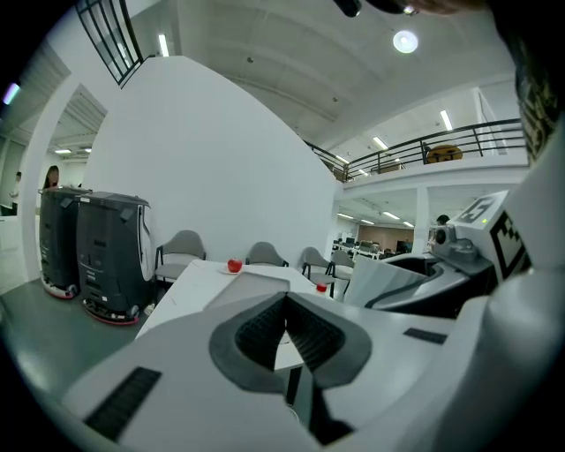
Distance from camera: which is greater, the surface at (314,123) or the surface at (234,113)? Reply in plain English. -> Comparing the surface at (234,113) and the surface at (314,123), the more distant object is the surface at (314,123).
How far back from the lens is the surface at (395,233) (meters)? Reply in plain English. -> Seen from the camera, the surface at (395,233) lies at a depth of 5.20 metres.
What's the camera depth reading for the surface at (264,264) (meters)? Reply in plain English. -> The z-distance from the camera to the surface at (264,264) is 1.63 metres.
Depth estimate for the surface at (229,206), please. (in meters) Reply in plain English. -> The surface at (229,206) lies at roughly 1.52 metres from the camera.
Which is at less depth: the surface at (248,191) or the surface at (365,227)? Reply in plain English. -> Of the surface at (248,191) and the surface at (365,227), the lower depth value goes to the surface at (248,191).
